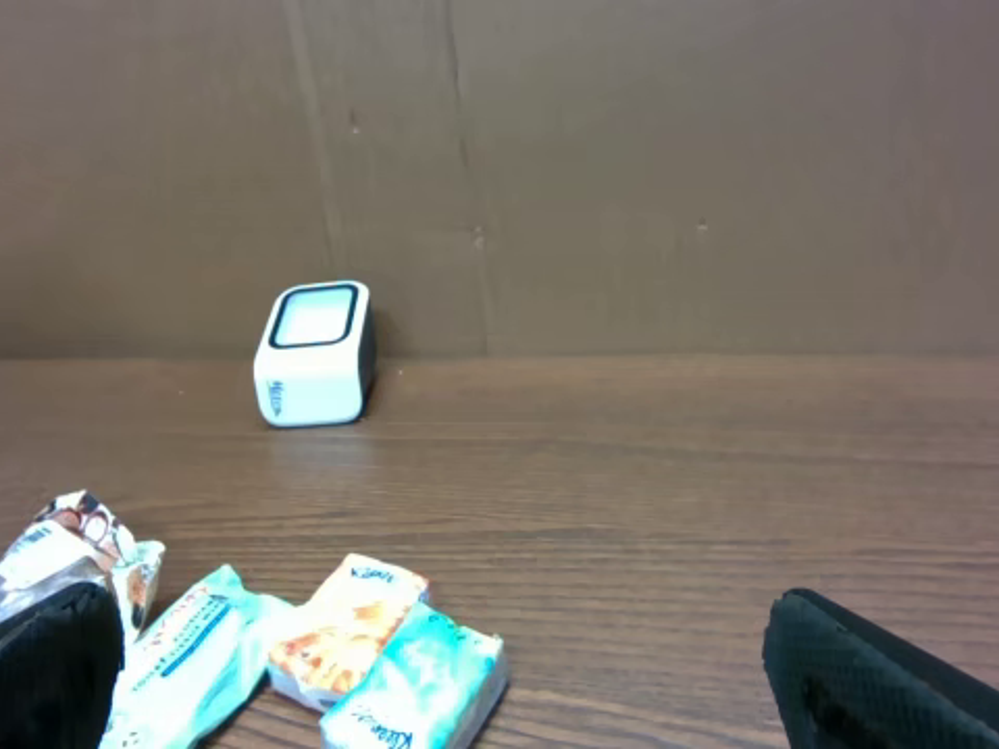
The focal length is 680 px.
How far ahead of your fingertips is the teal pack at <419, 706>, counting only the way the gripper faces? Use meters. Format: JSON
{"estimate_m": 0.119}
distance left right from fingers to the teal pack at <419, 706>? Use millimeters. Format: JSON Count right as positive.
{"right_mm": -12}
